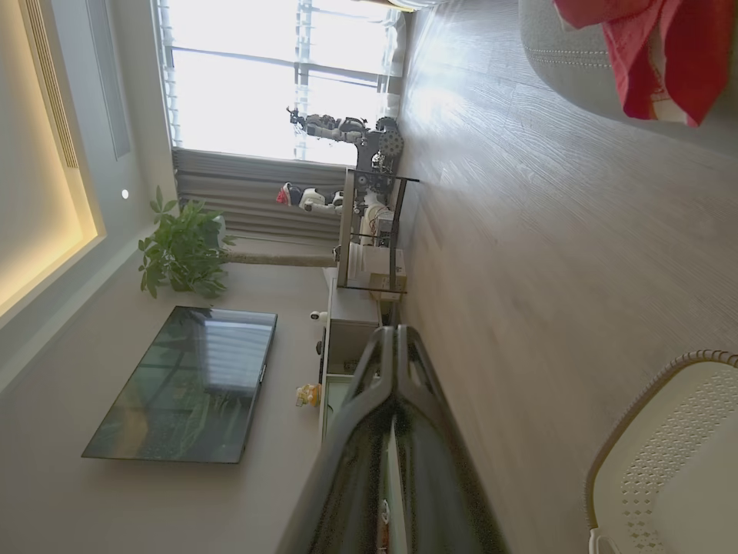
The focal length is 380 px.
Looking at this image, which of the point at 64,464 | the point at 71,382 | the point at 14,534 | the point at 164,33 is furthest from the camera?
the point at 164,33

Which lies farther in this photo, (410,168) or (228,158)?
(228,158)

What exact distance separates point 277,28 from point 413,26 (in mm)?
1183

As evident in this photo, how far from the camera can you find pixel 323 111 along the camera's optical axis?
3.48 m

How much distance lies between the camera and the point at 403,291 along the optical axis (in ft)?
8.15

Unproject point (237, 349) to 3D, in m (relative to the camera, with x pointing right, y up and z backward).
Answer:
(-0.879, -0.490, -2.622)

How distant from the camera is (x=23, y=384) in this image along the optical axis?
2.37 metres

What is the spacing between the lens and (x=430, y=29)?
2260mm

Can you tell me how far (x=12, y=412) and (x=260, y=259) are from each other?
1752 mm

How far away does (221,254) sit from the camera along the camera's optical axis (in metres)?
3.35

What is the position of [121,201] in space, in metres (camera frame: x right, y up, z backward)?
(-2.269, 0.693, -3.619)

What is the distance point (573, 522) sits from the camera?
70.9 cm

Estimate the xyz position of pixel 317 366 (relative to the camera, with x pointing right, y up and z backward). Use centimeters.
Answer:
(-33.3, -59.3, -254.5)

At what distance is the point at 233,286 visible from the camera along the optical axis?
3250 mm

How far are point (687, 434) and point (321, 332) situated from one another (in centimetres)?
255.5

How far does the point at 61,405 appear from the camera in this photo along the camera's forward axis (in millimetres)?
2258

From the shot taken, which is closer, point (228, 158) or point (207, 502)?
point (207, 502)

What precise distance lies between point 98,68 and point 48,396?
261.7 cm

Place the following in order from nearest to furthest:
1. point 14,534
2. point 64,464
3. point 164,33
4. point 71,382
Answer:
point 14,534
point 64,464
point 71,382
point 164,33

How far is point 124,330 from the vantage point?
2.79 metres

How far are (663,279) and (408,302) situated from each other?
6.269 feet

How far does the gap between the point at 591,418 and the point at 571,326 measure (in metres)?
0.18
